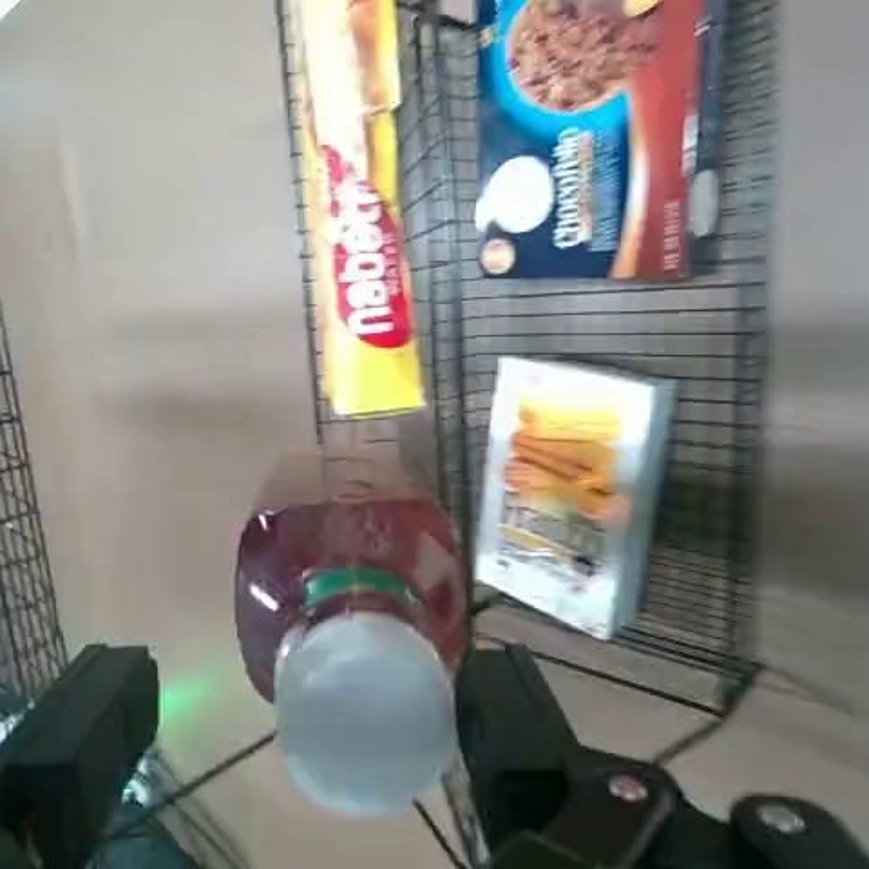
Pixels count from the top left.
Estimate the physical length of the pale Franzzi box @ [576, 444] from the picture. Answer: Best guess, 15.7 cm.
